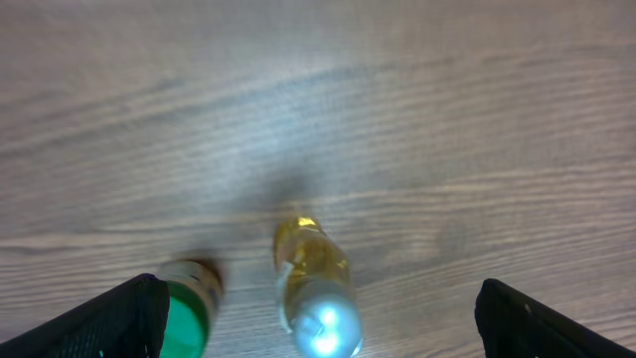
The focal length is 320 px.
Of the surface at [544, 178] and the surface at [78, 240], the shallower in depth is the surface at [78, 240].
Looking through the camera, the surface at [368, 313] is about 31 cm away.
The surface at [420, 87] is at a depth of 31 cm.
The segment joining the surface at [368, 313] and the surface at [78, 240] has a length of 27 cm.
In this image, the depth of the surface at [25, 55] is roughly 27 cm.
